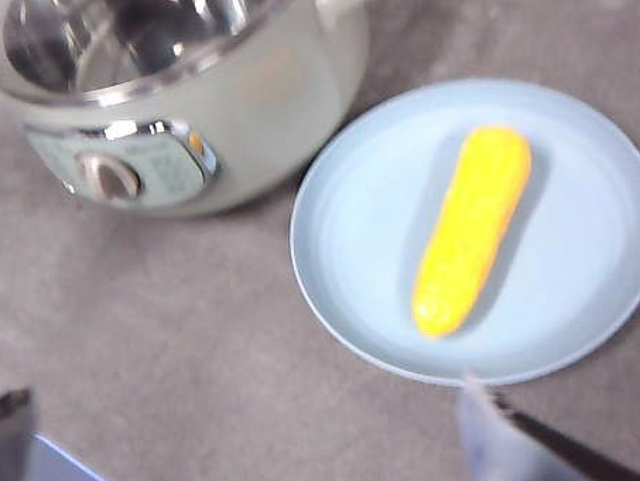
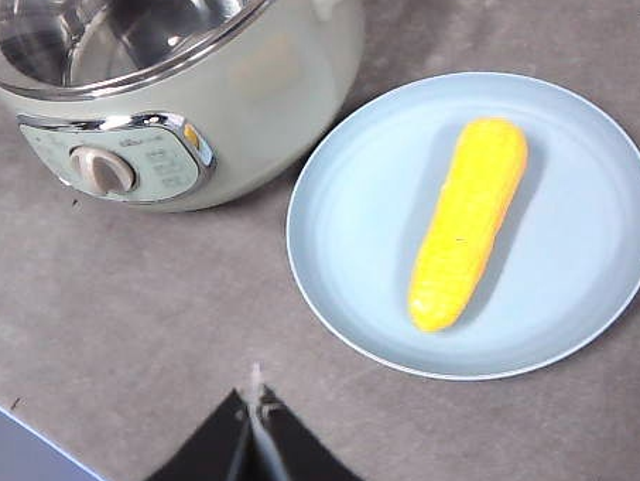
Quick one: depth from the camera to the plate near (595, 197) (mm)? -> Around 364 mm.
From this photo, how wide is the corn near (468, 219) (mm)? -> I'd say 35 mm.
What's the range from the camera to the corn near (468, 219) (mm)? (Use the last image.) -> 345 mm, roughly.
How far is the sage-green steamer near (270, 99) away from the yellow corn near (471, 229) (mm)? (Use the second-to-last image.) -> Somewhere around 132 mm.
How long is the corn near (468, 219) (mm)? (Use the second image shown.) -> I make the corn near (468, 219) about 130 mm.
